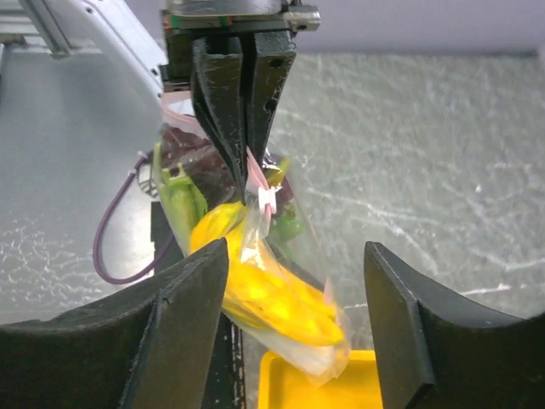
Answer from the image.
Q: Along the approach direction, how far must the gripper still advance to reach the yellow tray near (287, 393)?
A. 0.07 meters
B. 0.04 meters
C. 0.03 meters
D. 0.02 meters
A: B
